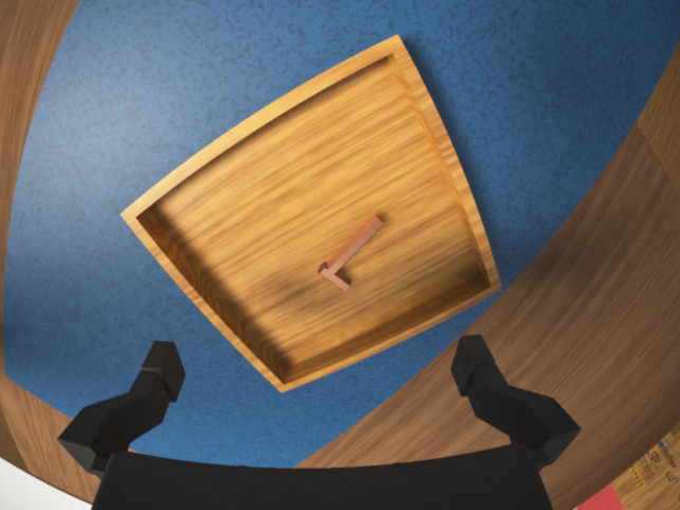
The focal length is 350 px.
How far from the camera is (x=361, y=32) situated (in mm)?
125

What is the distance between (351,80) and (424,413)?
23.5 cm

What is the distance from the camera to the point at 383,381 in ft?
0.729

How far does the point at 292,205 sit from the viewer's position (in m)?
0.156

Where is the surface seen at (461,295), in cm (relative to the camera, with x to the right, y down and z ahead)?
(6.6, 2.2, 17.9)

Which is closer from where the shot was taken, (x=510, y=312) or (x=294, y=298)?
(x=294, y=298)

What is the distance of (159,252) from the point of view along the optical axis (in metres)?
0.145

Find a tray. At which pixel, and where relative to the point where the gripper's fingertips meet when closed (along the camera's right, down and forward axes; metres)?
(310, 207), offset (-0.005, -0.062, 0.030)

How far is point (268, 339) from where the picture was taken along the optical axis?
19.2 cm

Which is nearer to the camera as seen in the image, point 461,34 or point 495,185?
point 461,34

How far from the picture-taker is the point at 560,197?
17.0 cm

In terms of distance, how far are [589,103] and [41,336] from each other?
38.5 centimetres

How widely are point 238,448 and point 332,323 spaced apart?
16.1 centimetres

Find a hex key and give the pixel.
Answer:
[349,252]

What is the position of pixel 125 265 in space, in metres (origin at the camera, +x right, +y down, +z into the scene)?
(-0.116, 0.006, 0.164)

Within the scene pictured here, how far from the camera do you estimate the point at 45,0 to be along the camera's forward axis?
0.091m

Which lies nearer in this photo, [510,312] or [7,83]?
[7,83]

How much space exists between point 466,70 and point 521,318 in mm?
158

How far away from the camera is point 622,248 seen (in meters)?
0.193
